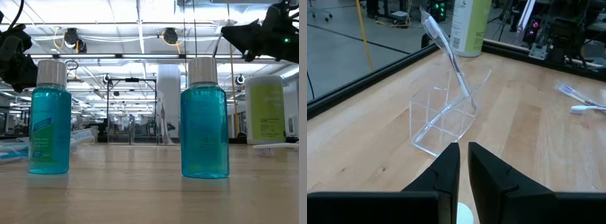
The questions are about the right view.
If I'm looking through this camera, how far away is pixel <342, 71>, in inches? 90.0 in
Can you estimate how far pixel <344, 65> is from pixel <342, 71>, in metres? 0.172 m
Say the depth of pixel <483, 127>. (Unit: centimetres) 36.3 cm
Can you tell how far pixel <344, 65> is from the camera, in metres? 2.417 m
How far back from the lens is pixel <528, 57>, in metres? 0.683 m
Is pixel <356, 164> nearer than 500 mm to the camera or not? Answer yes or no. Yes
